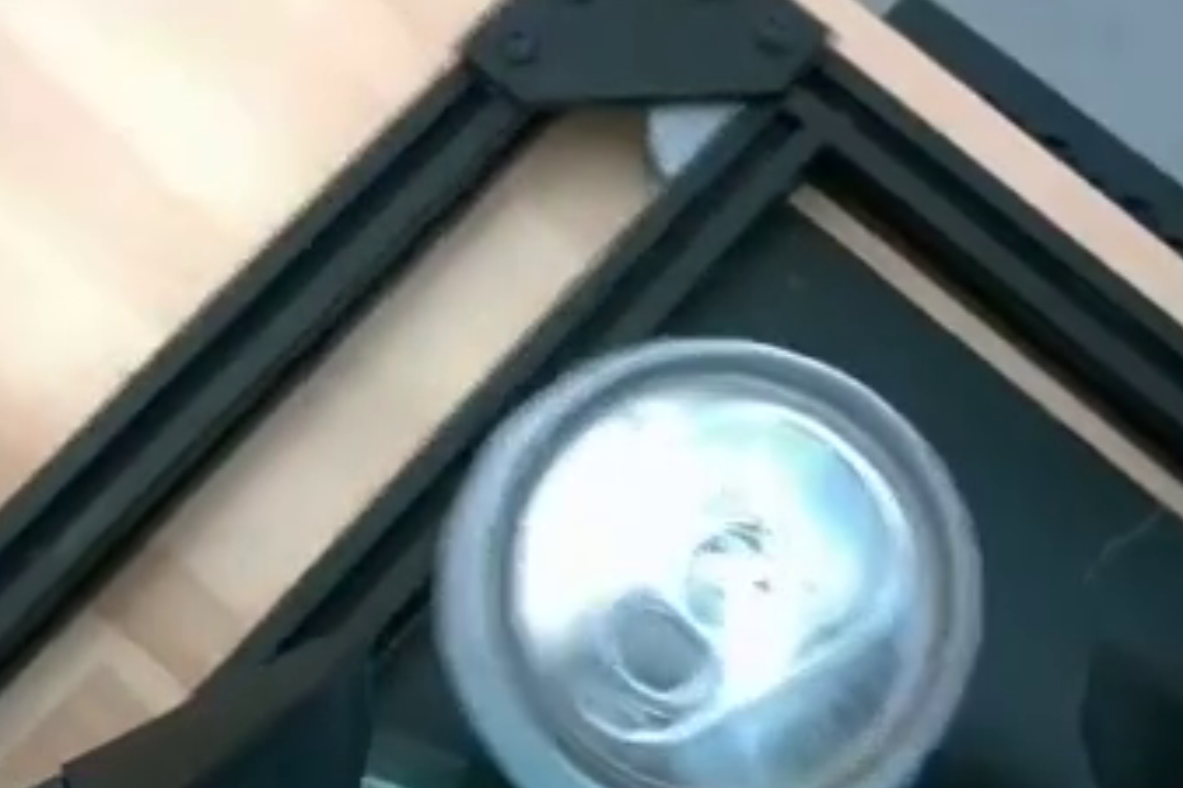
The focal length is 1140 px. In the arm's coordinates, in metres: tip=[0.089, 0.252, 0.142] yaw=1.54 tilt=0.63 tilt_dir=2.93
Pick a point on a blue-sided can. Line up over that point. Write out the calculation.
Blue-sided can: at (712, 597)
Where the gripper would land: (689, 706)
Gap right in the image ≈ 0.003 m
Gap up in the image ≈ 0.012 m
Image right, in the arm's axes = (cos(yaw), sin(yaw)) = (cos(1.54), sin(1.54)) = (0.031, 1.000)
Image up, in the arm's axes = (-sin(yaw), cos(yaw)) = (-1.000, 0.031)
Move = gap right × image right + gap up × image up = 0.003 × (0.031, 1.000) + 0.012 × (-1.000, 0.031) = (-0.012, 0.003) m
New position = tip + move = (0.089, 0.252) + (-0.012, 0.003) = (0.077, 0.255) m
Distance to move = √((-0.012)² + 0.003²) = 0.012 m
Lined up before the move (within 0.02 m)? 0.012 < 0.02, so yes
